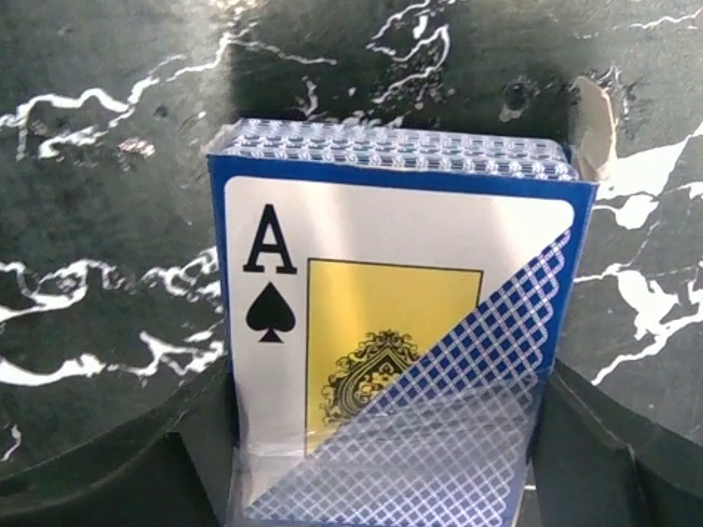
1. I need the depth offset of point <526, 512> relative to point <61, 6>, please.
Behind point <61, 6>, at a greater camera distance, sits point <526, 512>, by 55 mm.
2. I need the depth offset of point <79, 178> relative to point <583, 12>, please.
Behind point <583, 12>, at a greater camera distance, sits point <79, 178>, by 23 mm.
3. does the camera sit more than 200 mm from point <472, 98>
no
